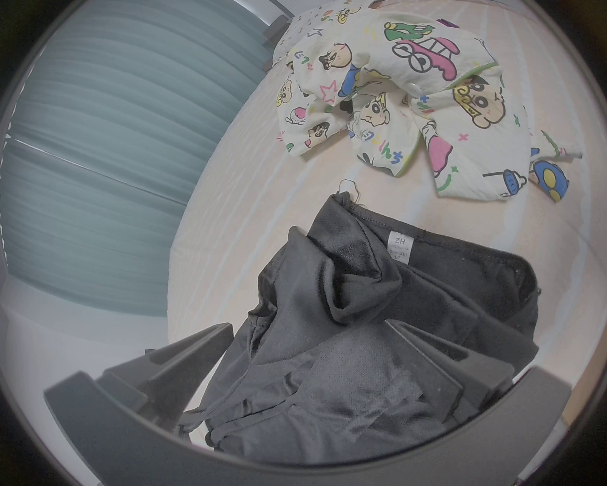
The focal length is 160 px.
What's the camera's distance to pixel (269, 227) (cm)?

Around 24.2 centimetres.

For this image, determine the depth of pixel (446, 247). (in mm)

Around 97 millimetres.

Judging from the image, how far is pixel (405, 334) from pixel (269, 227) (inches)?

Around 8.4 inches.

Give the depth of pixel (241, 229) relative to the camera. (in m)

Around 0.302 metres.

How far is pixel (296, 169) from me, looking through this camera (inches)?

Around 9.4 inches.

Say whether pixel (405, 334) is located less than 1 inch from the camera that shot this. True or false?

False.

